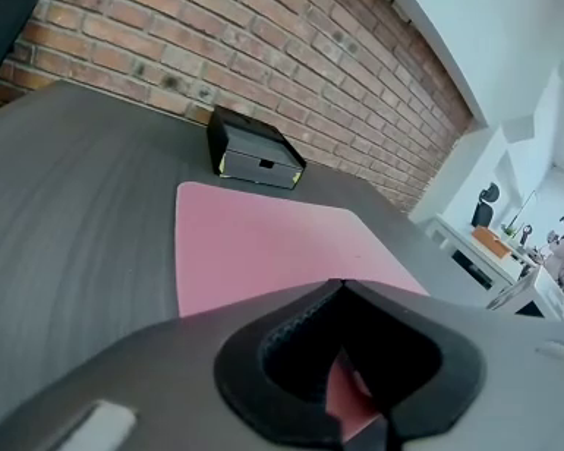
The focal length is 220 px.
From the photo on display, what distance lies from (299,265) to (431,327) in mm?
286

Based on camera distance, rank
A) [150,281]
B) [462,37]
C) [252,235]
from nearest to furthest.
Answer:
[150,281] → [252,235] → [462,37]

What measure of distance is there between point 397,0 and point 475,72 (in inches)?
21.28

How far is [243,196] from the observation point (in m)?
0.430

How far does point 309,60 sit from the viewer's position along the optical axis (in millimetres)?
561

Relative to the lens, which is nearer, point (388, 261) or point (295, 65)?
point (388, 261)

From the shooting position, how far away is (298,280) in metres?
0.318

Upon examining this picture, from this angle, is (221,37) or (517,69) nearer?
(221,37)

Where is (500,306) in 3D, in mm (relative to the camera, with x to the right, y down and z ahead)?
(131, 61, 98)

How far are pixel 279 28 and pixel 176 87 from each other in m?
0.331

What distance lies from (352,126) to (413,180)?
0.661 metres

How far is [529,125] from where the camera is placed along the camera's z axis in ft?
2.368

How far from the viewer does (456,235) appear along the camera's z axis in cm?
101.5

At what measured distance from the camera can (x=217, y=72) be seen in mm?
528

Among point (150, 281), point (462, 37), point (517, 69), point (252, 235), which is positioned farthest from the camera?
point (517, 69)

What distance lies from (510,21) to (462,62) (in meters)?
0.524

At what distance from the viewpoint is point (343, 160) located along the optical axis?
0.876m

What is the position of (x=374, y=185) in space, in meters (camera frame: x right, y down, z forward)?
(0.470, -0.199, 1.051)

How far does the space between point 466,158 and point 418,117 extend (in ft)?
1.815

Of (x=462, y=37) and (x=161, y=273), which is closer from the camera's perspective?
(x=161, y=273)

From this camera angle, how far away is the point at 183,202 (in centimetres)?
34.1

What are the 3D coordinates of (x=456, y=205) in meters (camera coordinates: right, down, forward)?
(1.145, -0.086, 1.176)

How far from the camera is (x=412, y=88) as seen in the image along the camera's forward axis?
2.351ft
